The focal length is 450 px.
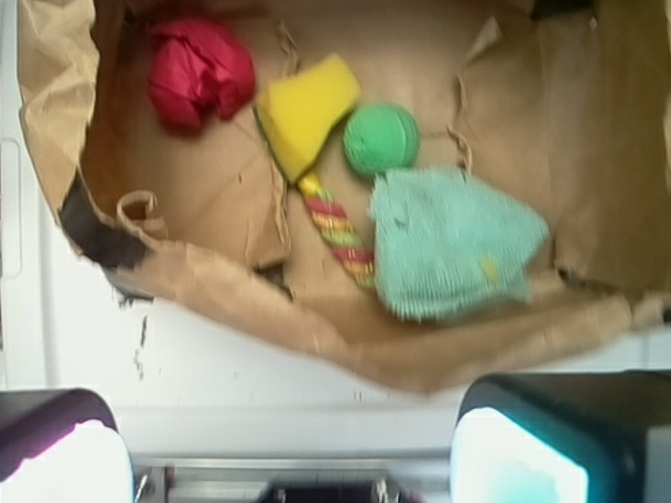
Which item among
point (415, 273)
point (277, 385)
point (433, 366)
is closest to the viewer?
point (433, 366)

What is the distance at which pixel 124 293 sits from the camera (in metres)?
0.254

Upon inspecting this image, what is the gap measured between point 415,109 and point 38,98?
0.202 m

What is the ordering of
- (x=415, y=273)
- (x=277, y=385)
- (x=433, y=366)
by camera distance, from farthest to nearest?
(x=277, y=385) → (x=415, y=273) → (x=433, y=366)

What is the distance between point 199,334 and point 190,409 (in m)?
0.045

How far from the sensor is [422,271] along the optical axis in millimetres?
210

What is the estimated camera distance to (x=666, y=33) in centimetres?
15.7

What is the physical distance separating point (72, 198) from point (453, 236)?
16.2 centimetres

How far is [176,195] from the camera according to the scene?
0.253 meters

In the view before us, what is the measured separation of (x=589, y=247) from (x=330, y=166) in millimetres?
151

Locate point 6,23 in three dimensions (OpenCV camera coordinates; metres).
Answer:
(-0.214, -0.151, 0.259)

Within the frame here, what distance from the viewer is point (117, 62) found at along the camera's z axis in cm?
23.7

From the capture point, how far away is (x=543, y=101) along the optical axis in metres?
0.274

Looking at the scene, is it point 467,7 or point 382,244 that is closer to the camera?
point 382,244

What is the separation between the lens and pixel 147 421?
0.254 metres

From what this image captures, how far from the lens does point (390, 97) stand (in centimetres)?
27.0

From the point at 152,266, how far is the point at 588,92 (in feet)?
0.821

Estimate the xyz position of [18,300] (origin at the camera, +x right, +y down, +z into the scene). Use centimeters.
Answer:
(-19.1, 3.0, 24.6)

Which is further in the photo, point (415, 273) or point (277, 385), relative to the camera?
point (277, 385)

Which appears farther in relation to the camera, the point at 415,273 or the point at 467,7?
the point at 467,7

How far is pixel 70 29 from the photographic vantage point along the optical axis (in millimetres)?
139

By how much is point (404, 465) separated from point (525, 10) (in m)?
0.275

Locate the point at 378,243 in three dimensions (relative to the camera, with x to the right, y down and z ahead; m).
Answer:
(0.020, -0.004, 0.212)
